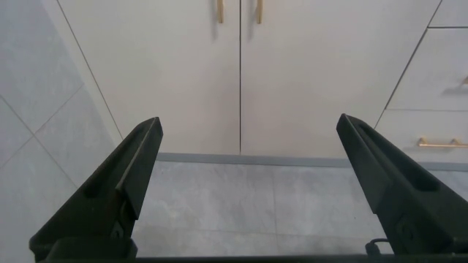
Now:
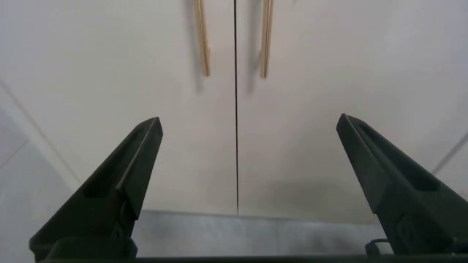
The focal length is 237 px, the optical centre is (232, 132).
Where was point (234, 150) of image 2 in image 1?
[238, 85]
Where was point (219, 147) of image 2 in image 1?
[227, 81]
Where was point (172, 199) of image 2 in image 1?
[190, 134]
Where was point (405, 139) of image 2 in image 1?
[356, 74]
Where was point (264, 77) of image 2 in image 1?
[257, 22]
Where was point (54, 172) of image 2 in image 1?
[104, 107]
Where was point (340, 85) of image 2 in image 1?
[306, 29]
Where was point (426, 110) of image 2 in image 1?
[366, 49]
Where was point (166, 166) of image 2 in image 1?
[188, 100]
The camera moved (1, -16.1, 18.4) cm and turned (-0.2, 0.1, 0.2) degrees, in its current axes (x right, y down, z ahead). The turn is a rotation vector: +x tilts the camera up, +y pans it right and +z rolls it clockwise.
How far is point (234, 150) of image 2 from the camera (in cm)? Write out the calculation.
Match in image 1: (238, 85)
Lens distortion: small
Corrected for the turn = (238, 85) rotated by (0.2, -0.1, -0.2) degrees = (237, 84)
Shift in y = 84 − 150 = -66 px
Pixels from centre = 84 − 132 = -48 px
Depth = (focal length × move down − pixels from centre × move ahead) ÷ shift = (237 × (-16.1) − (-48) × 18.4) ÷ (-66) = (-3815.7 − (-883.2)) ÷ (-66) = -2932.5 ÷ (-66) = 44.4 cm
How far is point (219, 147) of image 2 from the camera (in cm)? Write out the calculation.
Match in image 1: (227, 81)
Lens distortion: small
Corrected for the turn = (227, 81) rotated by (0.2, -0.1, -0.2) degrees = (226, 80)
Shift in y = 80 − 147 = -67 px
Pixels from centre = 80 − 132 = -52 px
Depth = (focal length × move down − pixels from centre × move ahead) ÷ shift = (237 × (-16.1) − (-52) × 18.4) ÷ (-67) = (-3815.7 − (-956.8)) ÷ (-67) = -2858.9 ÷ (-67) = 42.7 cm
